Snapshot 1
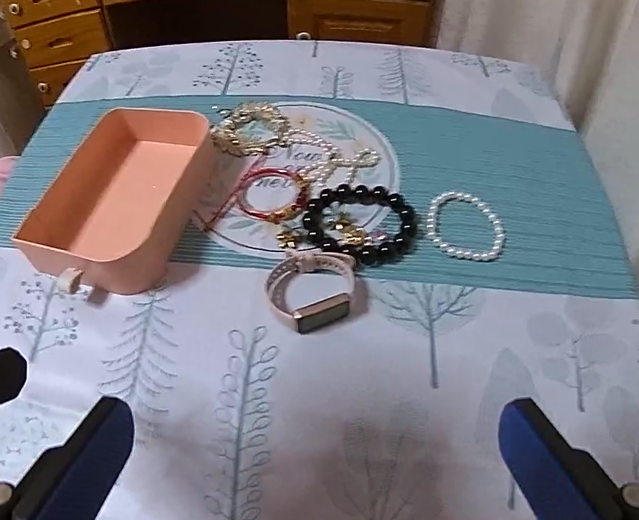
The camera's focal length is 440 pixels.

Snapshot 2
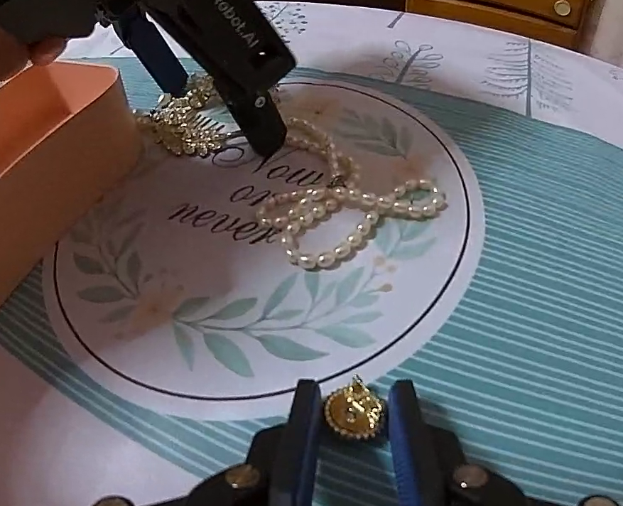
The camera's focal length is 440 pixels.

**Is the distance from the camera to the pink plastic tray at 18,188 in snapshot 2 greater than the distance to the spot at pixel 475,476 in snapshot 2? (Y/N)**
Y

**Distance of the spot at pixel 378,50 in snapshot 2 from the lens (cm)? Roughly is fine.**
28

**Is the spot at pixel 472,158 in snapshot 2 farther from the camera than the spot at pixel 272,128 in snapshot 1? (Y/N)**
N

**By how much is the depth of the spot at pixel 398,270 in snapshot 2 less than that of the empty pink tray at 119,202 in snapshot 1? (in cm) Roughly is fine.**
23

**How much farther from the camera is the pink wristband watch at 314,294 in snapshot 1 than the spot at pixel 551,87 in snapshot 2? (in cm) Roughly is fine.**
9

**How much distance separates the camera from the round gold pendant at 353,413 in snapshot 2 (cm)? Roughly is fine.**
12

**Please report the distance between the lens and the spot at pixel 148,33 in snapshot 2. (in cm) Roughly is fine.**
21

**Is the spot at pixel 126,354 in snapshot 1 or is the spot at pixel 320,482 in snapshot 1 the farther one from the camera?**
spot at pixel 126,354 in snapshot 1

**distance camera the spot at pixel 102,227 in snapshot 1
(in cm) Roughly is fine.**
37

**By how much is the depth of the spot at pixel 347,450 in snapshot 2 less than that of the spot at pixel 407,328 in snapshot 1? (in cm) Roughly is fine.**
20

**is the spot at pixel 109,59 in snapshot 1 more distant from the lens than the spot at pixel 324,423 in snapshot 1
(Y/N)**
Y

